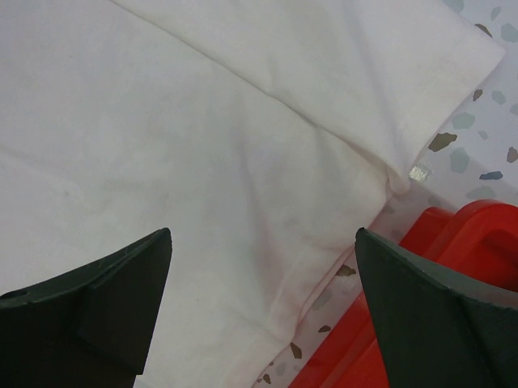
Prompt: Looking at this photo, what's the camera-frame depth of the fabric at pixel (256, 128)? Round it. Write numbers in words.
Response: Twenty-three centimetres.

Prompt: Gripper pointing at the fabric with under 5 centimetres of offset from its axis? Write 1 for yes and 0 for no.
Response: 1

